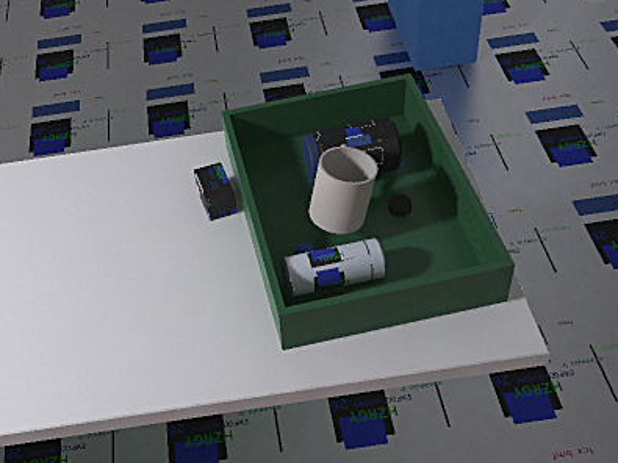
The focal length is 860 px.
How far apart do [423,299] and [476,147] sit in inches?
53.66

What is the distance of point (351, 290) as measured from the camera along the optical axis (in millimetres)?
1164

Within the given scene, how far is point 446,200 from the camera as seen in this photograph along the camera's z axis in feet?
4.155

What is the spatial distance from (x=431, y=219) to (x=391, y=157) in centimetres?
10.6

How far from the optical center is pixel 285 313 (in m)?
1.052

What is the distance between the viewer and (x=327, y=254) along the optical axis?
1138 mm

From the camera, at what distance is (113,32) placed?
2838mm

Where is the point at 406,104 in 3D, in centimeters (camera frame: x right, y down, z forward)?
(15.2, -20.1, 137.5)

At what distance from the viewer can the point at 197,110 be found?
254.7 cm

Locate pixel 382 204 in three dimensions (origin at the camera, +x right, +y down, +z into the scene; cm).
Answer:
(10.6, -4.0, 126.7)

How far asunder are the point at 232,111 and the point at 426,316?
0.436 metres

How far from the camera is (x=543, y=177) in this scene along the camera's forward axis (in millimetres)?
2302

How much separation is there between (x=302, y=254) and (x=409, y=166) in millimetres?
266

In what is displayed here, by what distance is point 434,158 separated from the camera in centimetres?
129.1

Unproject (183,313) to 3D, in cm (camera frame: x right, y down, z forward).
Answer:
(-16.8, 11.0, 115.0)

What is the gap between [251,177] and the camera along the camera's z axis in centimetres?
131.6

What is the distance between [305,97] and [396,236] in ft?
0.877

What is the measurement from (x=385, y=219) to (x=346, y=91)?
8.75 inches
